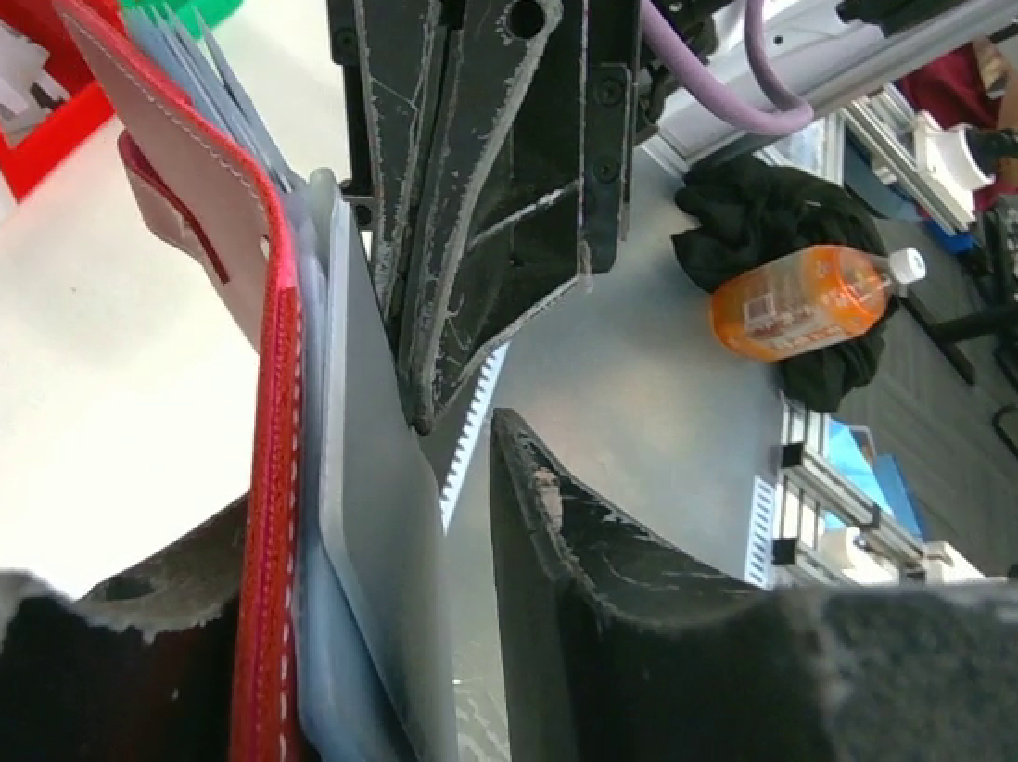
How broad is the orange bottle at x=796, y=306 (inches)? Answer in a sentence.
The real-world width of the orange bottle at x=796, y=306 is close to 3.9 inches.
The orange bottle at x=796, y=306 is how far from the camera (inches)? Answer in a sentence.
From where the picture was taken, the orange bottle at x=796, y=306 is about 31.1 inches away.
